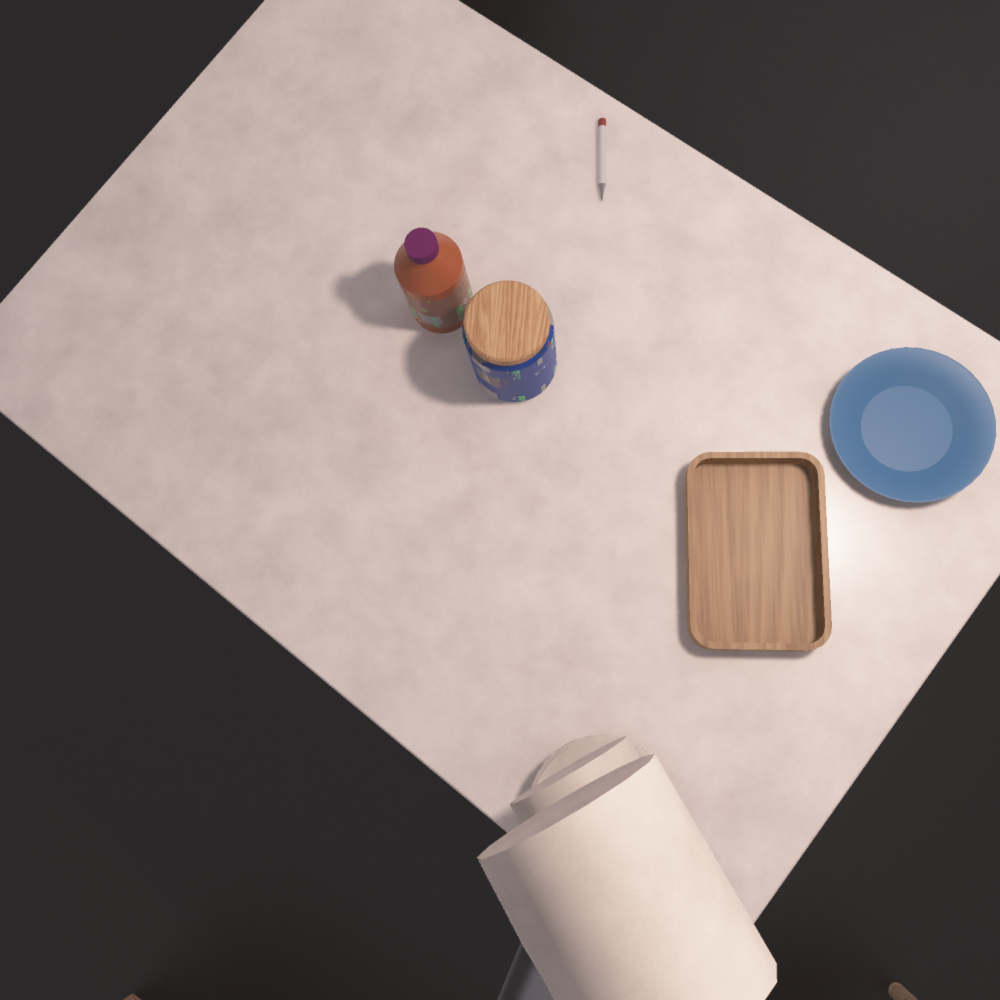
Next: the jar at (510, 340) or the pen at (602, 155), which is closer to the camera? The jar.
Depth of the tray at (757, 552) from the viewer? 91.8 centimetres.
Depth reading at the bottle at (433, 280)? 88.8 centimetres.
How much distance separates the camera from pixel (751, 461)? 92.7 centimetres.
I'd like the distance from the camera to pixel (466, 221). 101.6 centimetres.
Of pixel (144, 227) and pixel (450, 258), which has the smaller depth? Pixel (450, 258).
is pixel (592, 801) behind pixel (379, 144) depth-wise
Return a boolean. False
